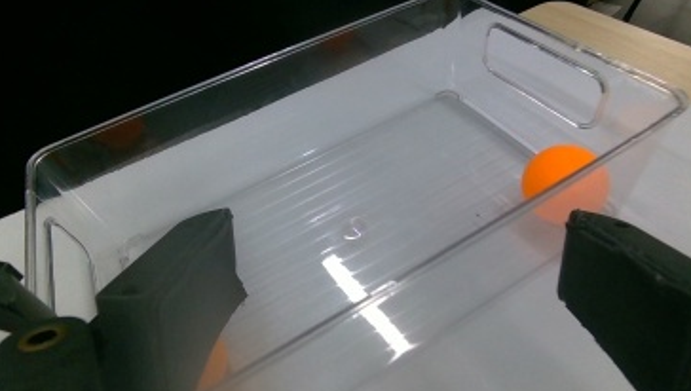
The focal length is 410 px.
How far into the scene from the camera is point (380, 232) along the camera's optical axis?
235 mm

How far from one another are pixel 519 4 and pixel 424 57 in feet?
2.634

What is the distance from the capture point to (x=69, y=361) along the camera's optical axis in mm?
56

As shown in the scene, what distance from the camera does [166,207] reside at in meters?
0.257

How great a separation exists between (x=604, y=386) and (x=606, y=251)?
0.124 m

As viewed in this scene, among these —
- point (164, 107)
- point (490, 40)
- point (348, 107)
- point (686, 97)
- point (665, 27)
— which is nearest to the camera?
point (686, 97)

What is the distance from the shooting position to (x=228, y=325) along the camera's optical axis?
211mm

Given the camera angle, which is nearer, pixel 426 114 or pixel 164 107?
pixel 164 107

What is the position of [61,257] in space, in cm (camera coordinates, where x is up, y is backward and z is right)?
(-2.8, -19.2, -13.0)

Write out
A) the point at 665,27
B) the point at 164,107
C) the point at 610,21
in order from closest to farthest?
the point at 164,107
the point at 610,21
the point at 665,27

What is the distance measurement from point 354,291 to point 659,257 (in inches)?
6.12

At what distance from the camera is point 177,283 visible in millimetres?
70

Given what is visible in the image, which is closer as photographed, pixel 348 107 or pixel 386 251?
pixel 386 251

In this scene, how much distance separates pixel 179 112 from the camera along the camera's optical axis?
0.727 feet

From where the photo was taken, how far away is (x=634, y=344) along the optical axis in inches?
2.84

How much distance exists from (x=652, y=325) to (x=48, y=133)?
28.43 inches

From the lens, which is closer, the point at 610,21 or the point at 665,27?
the point at 610,21

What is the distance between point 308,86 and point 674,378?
0.224 metres

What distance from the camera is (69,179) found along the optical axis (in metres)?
0.213

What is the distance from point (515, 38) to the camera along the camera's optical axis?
231 millimetres

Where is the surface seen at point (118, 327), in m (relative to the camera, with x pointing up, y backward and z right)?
(-0.020, -0.064, -0.035)

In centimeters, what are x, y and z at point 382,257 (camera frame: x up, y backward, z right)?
(-3.4, -22.4, 2.0)
